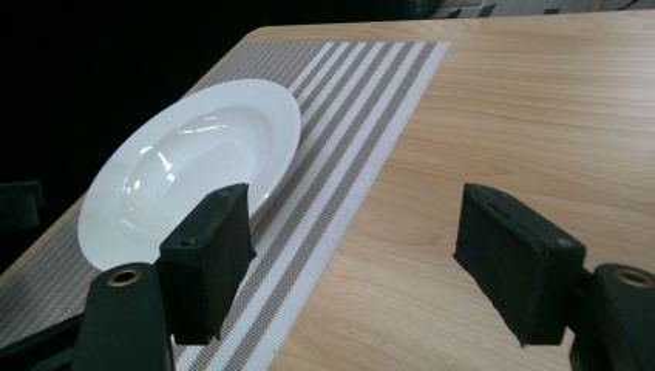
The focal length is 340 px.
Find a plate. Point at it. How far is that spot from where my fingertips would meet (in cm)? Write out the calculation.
Where the fingertips would meet: pixel (353, 204), depth: about 11.2 cm
Plate: pixel (217, 142), depth: about 33.6 cm
Forward = object depth - fingertip depth = 33.6 - 11.2 = 22.4 cm
Right of the fingertips: about -11.9 cm
Down from the fingertips: about -4.9 cm
Straight-line distance = sqrt(forward^2 + right^2 + down^2) = sqrt(22.4^2 + (-11.9)^2 + (-4.9)^2) = 25.8 cm
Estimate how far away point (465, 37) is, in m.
0.320
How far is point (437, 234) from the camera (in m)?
0.208
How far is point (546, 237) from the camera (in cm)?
6.9
